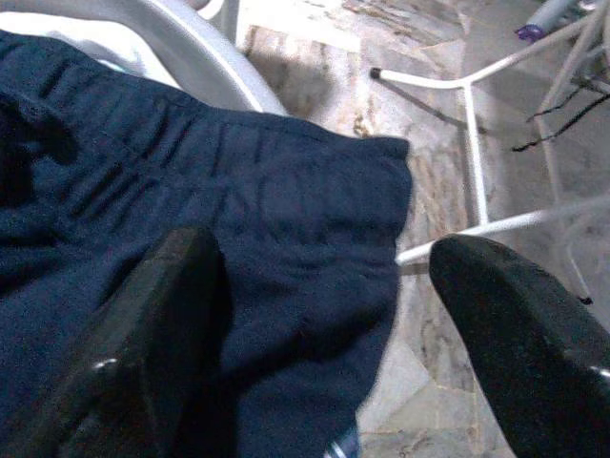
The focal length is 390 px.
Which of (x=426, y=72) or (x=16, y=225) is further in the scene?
(x=426, y=72)

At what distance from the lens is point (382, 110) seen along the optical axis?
100.4 centimetres

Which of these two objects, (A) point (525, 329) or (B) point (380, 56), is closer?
(A) point (525, 329)

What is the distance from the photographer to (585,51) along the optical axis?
29.72 inches

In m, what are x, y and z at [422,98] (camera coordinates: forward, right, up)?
(1.067, 0.316, 0.363)

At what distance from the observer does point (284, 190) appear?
11.8 centimetres

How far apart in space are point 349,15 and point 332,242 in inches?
46.06

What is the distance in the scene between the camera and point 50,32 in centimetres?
16.0

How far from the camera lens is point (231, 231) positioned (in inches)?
4.47

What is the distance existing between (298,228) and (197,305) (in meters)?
0.040

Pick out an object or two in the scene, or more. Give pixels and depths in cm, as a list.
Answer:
- navy fabric (238,218): 11.5 cm

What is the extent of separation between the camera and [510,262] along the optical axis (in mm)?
77

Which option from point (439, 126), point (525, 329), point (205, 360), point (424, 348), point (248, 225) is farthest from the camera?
point (439, 126)

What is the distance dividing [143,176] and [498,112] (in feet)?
4.027

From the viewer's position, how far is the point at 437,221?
92.5cm

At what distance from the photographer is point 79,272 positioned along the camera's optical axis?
96 millimetres

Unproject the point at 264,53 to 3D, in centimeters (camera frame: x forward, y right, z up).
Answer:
(95.4, -10.8, 43.6)

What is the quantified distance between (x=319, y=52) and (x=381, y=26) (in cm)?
25.4
